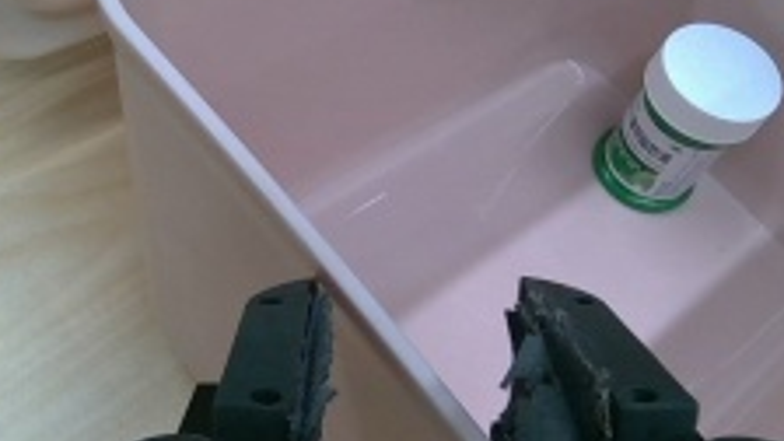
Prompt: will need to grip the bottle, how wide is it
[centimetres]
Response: 3.3

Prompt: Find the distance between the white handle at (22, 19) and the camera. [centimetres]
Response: 22.8

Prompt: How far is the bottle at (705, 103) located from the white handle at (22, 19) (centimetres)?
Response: 20.9

